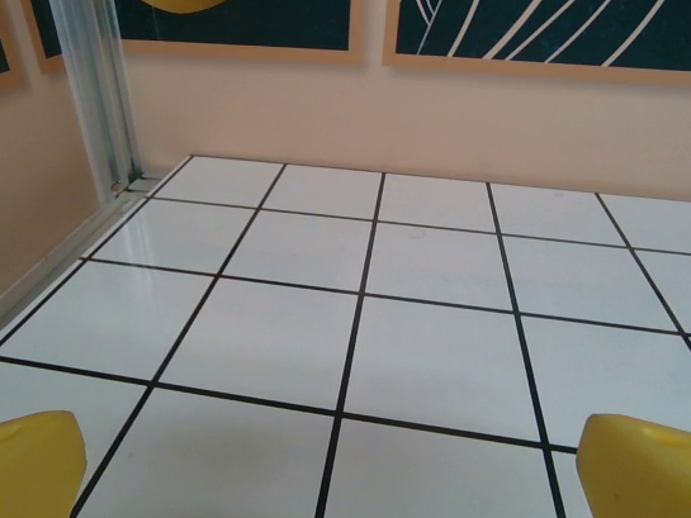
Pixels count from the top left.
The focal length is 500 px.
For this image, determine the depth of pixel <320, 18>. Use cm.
approximately 43.5 centimeters

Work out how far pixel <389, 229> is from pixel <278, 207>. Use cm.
approximately 9.9 centimeters

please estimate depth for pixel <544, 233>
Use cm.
approximately 41.2 centimeters

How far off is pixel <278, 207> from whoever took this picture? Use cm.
approximately 43.2 centimeters

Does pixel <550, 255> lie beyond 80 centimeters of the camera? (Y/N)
N

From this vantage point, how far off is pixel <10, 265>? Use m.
approximately 0.382 meters

